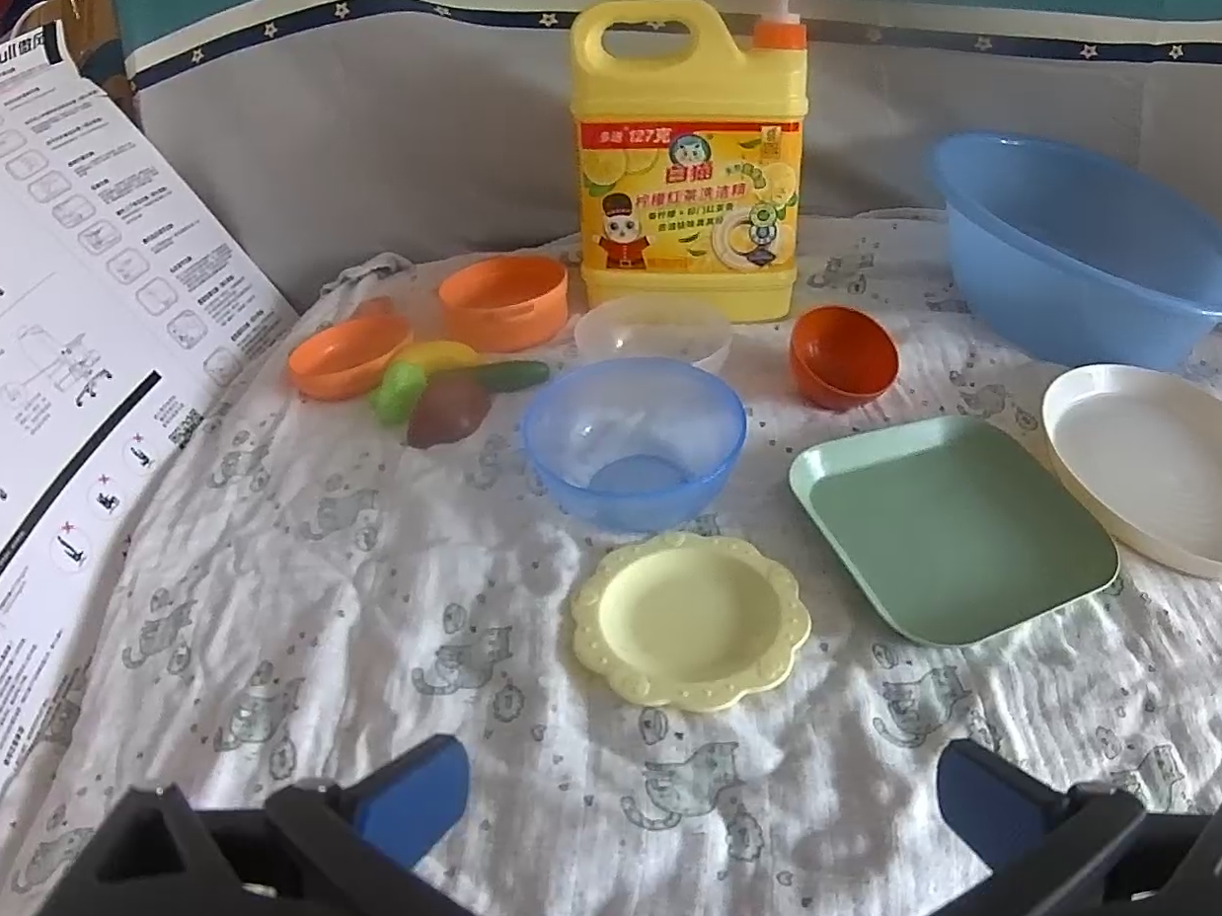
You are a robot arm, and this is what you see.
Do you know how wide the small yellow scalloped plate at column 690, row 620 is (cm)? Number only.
10.2
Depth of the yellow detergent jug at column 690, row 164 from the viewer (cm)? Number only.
41.5
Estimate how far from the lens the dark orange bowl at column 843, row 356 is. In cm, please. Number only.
42.7
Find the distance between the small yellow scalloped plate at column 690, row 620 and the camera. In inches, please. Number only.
12.4
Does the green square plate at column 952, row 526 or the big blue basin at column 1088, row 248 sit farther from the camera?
big blue basin
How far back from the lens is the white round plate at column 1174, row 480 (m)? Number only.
0.381
